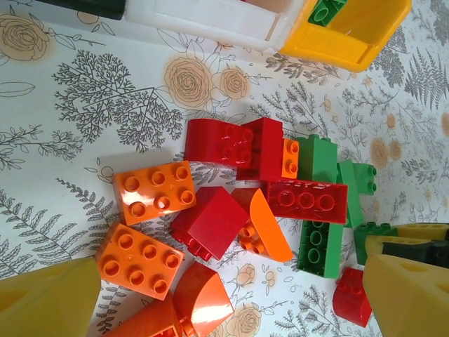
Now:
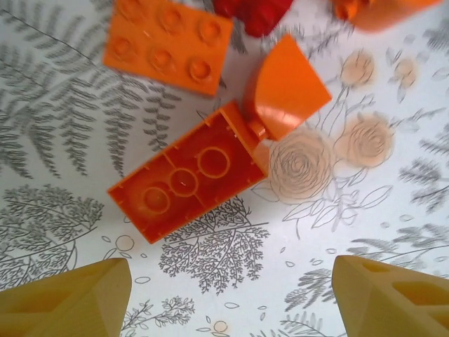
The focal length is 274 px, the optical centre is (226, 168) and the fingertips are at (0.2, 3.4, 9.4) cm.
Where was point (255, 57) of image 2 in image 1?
[189, 262]
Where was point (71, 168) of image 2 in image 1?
out of view
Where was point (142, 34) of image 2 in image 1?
[126, 257]
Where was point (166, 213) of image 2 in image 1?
out of view
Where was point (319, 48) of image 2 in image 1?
[227, 260]
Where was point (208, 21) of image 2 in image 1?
[172, 255]
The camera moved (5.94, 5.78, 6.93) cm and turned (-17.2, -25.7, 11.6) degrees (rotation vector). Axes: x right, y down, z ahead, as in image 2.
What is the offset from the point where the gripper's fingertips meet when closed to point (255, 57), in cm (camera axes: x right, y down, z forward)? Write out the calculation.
In image 1: (189, 262)
Lens distortion: small
Without the rotation = (189, 262) rotated by (17.2, 25.7, -11.6) degrees = (325, 171)
Parallax in y = 171 - 57 = 114 px
Pixels from centre = 171 - 168 = 3 px
Depth = (focal length * move down - pixels from centre * move ahead) / parallax = (274 * 5.78 - 3 * 6.93) / 114 = (1583.72 - 20.79) / 114 = 1562.93 / 114 = 13.7 cm
Right of the camera = (x - centre x) * depth / focal length = (255 - 226) * 13.7 / 274 = 1.4 cm
Down from the camera = (y - centre y) * depth / focal length = (57 - 168) * 13.7 / 274 = -5.5 cm
From the fingertips = (right, down, depth) - fingertips = (1.4, -5.5, 13.7) - (0.2, 3.4, 9.4) = (1.2, -8.9, 4.3) cm
Would closing now pinch that exact spot? no
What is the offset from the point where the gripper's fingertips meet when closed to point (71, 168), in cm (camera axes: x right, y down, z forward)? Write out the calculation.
In image 1: out of view, so can't triangulate
Estimated depth ~ 13.3 cm
Right of the camera = (x - centre x) * depth / focal length = (71 - 226) * 13.3 / 274 = -7.5 cm
Down from the camera = (y - centre y) * depth / focal length = (168 - 168) * 13.3 / 274 = 0.0 cm
From the fingertips = (right, down, depth) - fingertips = (-7.5, 0.0, 13.3) - (0.2, 3.4, 9.4) = (-7.7, -3.4, 3.9) cm
Would closing now pinch that exact spot? no
